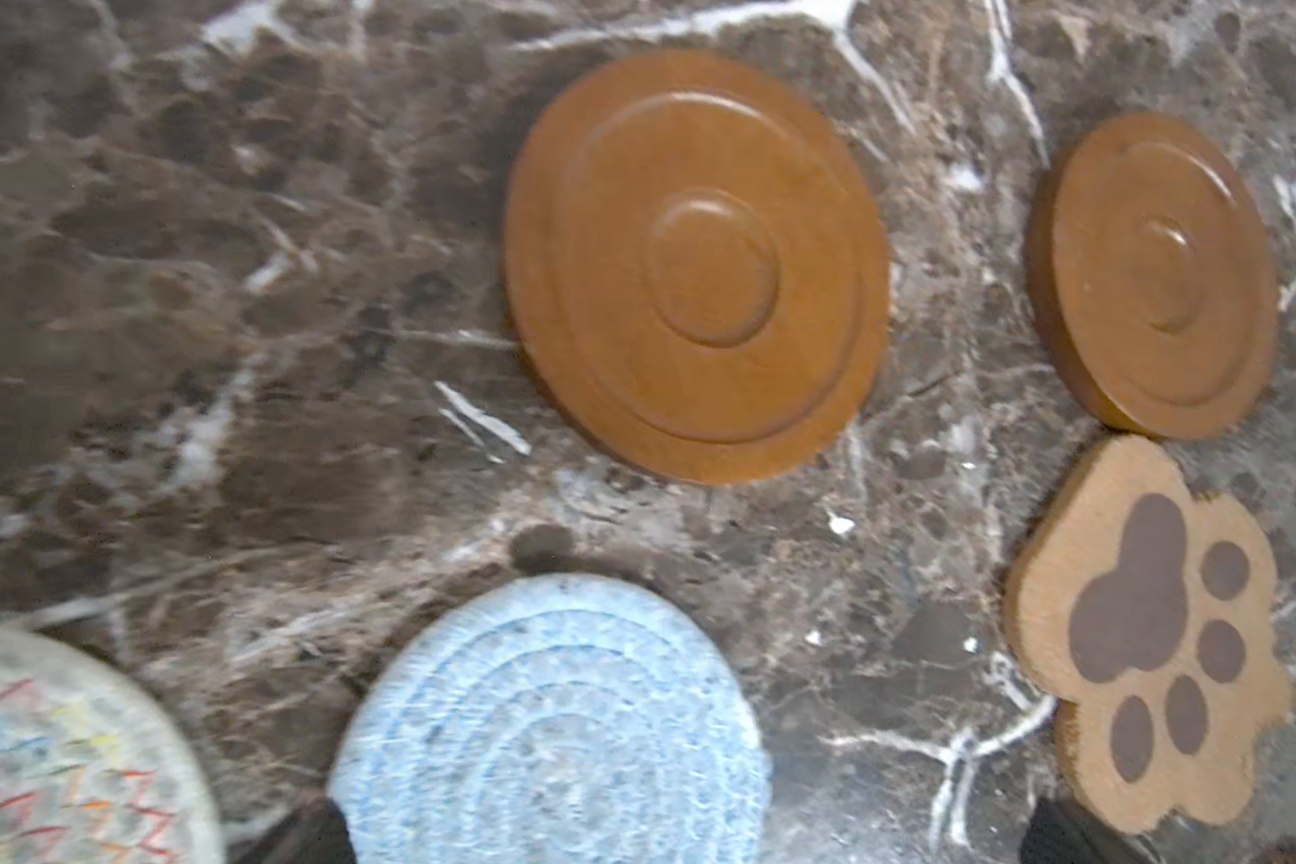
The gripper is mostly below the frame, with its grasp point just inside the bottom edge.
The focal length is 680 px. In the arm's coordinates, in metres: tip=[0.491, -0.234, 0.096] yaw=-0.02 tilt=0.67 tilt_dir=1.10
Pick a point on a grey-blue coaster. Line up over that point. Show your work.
Grey-blue coaster: pixel (555, 810)
Spot straight below the gripper: (583, 723)
Error right in the image ≈ -0.007 m
Error up in the image ≈ -0.018 m
Image right, in the arm's axes = (cos(yaw), sin(yaw)) = (cos(-0.02), sin(-0.02)) = (1.000, -0.020)
Image up, in the arm's axes = (-sin(yaw), cos(yaw)) = (0.020, 1.000)
Move = error right × image right + error up × image up = -0.007 × (1.000, -0.020) + (-0.018) × (0.020, 1.000) = (-0.007, -0.018) m
Goal = tip + move = (0.491, -0.234) + (-0.007, -0.018) = (0.484, -0.252) m
Length of the move = √((-0.007)² + (-0.018)²) = 0.019 m
Lined up before moving (within 0.02 m)? 0.019 < 0.02, so yes
